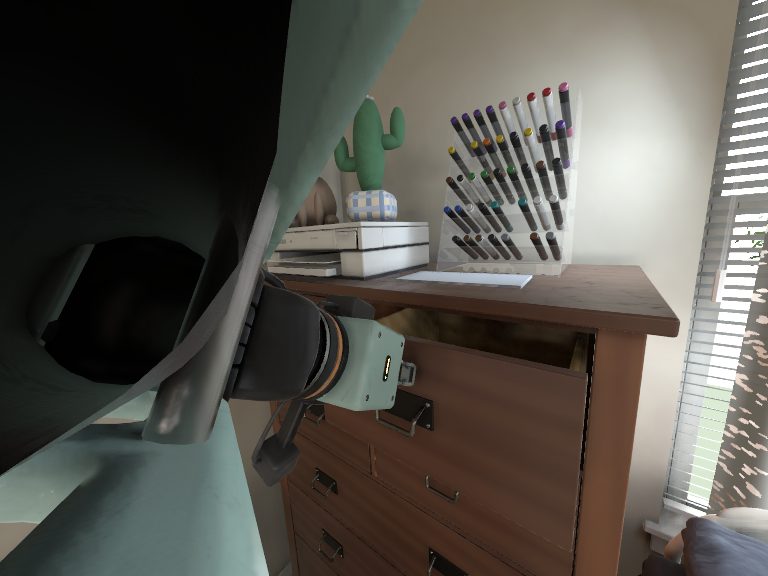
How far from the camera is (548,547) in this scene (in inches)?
17.38

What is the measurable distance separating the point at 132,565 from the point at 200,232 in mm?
70

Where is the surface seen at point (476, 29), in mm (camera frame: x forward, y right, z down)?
(815, 265, -741)

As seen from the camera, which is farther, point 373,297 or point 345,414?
point 373,297

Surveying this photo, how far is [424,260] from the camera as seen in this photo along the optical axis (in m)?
0.837

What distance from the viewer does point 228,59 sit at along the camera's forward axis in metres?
0.024

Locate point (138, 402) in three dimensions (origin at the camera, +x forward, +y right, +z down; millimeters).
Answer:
(74, -63, 30)

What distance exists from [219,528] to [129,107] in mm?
52

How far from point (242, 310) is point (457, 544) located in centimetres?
72.7

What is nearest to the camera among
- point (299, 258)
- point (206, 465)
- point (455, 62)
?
point (206, 465)

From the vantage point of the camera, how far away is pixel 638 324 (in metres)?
0.314

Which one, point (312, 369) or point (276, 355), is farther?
point (312, 369)

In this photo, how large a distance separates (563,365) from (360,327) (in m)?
0.630

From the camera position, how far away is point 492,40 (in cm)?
79.6

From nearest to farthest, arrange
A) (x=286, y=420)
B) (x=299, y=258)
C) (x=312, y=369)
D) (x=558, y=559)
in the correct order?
(x=312, y=369) → (x=286, y=420) → (x=558, y=559) → (x=299, y=258)

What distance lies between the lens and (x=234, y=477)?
3.1cm

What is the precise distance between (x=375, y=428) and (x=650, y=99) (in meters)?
0.898

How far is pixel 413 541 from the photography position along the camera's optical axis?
0.627 meters

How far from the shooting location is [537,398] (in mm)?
287

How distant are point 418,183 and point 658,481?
1092mm

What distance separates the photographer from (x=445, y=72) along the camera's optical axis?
888 mm

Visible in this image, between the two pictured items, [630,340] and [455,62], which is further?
[455,62]

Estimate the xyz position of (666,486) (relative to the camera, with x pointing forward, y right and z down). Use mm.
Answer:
(797, 792, 556)
